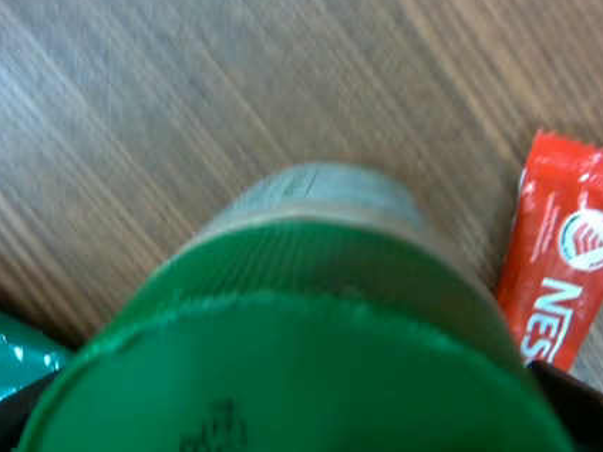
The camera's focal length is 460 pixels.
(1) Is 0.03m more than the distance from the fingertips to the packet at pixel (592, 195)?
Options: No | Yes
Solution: No
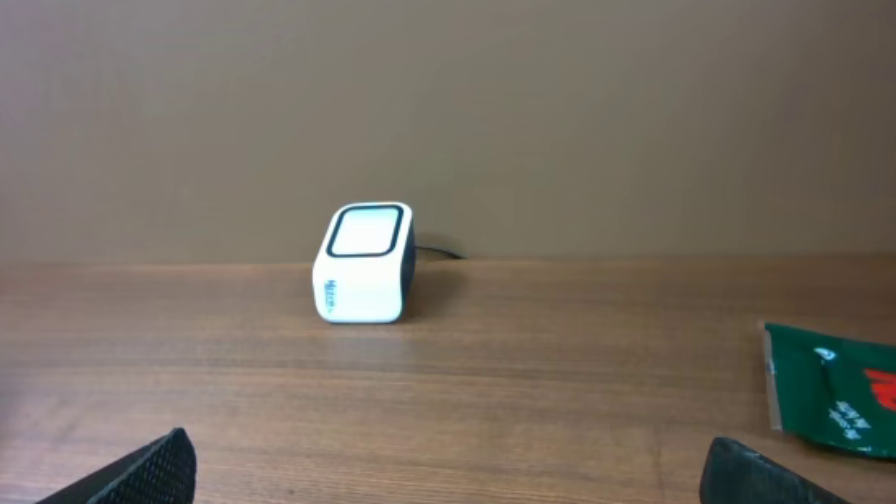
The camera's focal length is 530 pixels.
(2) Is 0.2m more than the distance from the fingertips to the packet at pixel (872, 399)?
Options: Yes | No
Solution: No
